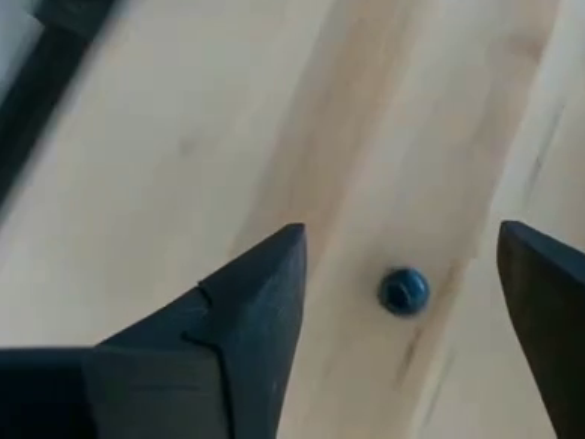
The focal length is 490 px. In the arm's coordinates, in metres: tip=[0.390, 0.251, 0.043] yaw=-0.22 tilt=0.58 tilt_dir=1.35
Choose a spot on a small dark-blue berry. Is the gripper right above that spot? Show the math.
Small dark-blue berry: at (405, 289)
Going straight down, the gripper lands at: (399, 258)
Gap right in the picture ≈ 0.001 m
Gap up in the picture ≈ -0.009 m
Picture right, in the arm's axes = (cos(yaw), sin(yaw)) = (cos(-0.22), sin(-0.22)) = (0.976, -0.218)
Picture up, in the arm's axes = (-sin(yaw), cos(yaw)) = (0.218, 0.976)
Move = gap right × picture right + gap up × picture up = 0.001 × (0.976, -0.218) + (-0.009) × (0.218, 0.976) = (-0.001, -0.009) m
Target = tip + move = (0.390, 0.251) + (-0.001, -0.009) = (0.389, 0.242) m
Length of the move = √((-0.001)² + (-0.009)²) = 0.009 m
Lined up (within 0.02 m)? 0.009 < 0.02, so yes
